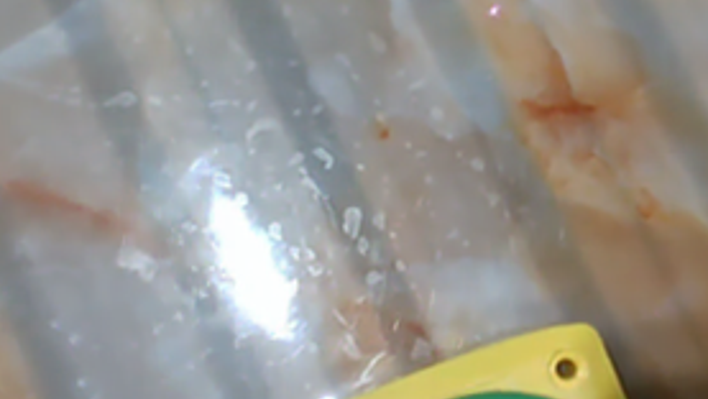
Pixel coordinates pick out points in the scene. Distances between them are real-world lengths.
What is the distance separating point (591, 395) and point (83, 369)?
14.1 centimetres

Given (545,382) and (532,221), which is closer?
(545,382)

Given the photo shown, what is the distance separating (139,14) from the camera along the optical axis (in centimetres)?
31.8

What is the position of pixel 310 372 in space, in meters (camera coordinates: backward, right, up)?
(-0.305, -0.012, -0.046)

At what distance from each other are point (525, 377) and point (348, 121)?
101 millimetres

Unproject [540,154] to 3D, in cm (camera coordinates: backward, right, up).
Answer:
(-30.7, 4.9, 1.2)

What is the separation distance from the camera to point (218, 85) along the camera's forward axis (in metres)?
0.314

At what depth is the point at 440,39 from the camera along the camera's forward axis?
1.023ft

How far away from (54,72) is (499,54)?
12.2cm

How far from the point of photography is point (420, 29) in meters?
0.312

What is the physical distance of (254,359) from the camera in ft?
1.003

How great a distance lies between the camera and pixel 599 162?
1.002 feet

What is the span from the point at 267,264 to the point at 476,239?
0.056 m

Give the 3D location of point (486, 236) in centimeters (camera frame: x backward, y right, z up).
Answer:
(-30.6, 3.5, -1.0)

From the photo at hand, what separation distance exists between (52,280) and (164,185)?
40mm

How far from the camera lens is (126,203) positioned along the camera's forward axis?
0.312m

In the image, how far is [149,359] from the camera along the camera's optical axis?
307mm

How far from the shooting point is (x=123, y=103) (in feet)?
1.034

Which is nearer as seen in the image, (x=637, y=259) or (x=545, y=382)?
(x=545, y=382)

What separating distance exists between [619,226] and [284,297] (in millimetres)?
90
